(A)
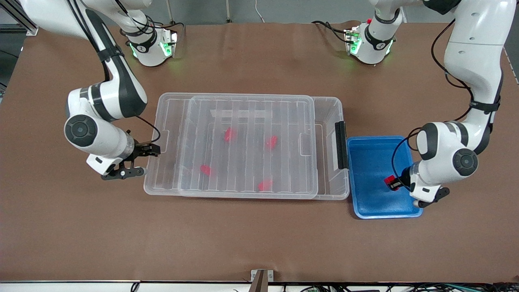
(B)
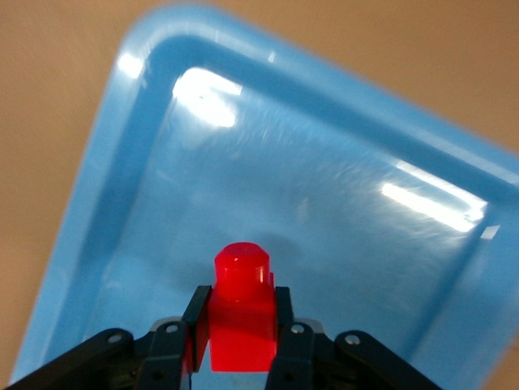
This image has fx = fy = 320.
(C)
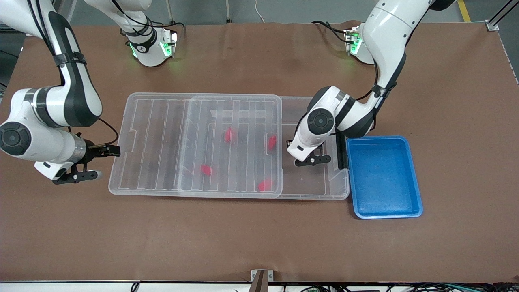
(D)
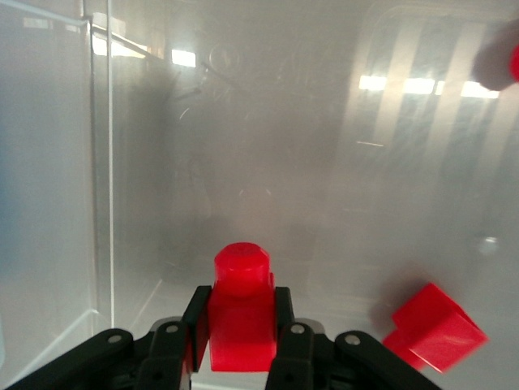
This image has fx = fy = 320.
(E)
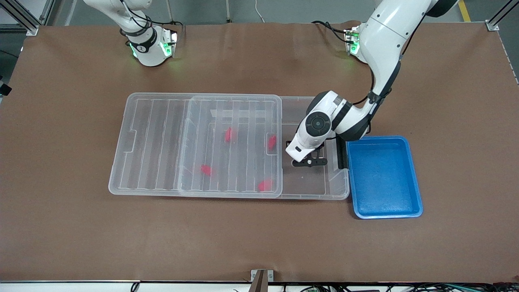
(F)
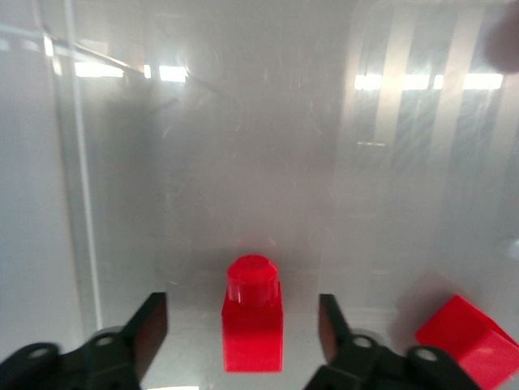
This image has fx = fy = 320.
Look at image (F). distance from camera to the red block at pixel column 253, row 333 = 14.7 cm
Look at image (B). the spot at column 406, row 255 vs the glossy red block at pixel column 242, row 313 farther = the spot at column 406, row 255
